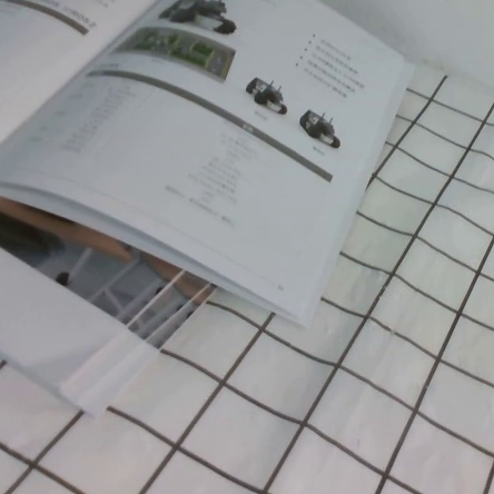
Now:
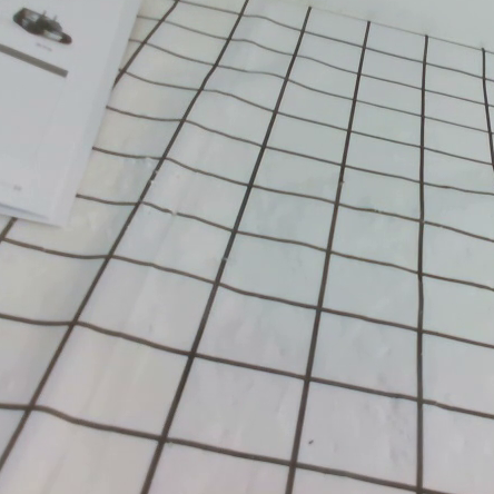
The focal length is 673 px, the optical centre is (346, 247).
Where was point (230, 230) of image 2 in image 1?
[435, 358]
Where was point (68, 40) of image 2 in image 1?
[337, 144]
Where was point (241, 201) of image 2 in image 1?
[449, 329]
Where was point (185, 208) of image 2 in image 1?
[402, 328]
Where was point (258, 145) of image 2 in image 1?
[474, 270]
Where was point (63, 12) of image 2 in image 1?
[337, 114]
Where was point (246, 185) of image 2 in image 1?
[456, 312]
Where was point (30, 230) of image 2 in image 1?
[283, 326]
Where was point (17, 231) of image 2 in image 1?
[274, 325]
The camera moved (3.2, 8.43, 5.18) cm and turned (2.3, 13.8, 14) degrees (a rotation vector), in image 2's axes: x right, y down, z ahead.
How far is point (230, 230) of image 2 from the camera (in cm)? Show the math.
In image 1: (435, 358)
Lens distortion: small
Without the rotation = (435, 358) rotated by (-2.3, -13.8, -14) degrees = (301, 380)
Disparity in y = 380 - 230 = 150 px
Pixels from centre = 380 - 247 = 133 px
Depth = (focal length × move down - pixels from centre × move ahead) / disparity = (673 × 8.43 - 133 × 5.18) / 150 = (5673.39 - 688.94) / 150 = 4984.45 / 150 = 33.2 cm
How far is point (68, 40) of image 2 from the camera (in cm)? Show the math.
In image 1: (337, 144)
Lens distortion: small
Without the rotation = (337, 144) rotated by (-2.3, -13.8, -14) degrees = (151, 194)
Disparity in y = 194 - 40 = 154 px
Pixels from centre = 194 - 247 = -53 px
Depth = (focal length × move down - pixels from centre × move ahead) / disparity = (673 × 8.43 - (-53) × 5.18) / 154 = (5673.39 - (-274.54)) / 154 = 5947.93 / 154 = 38.6 cm
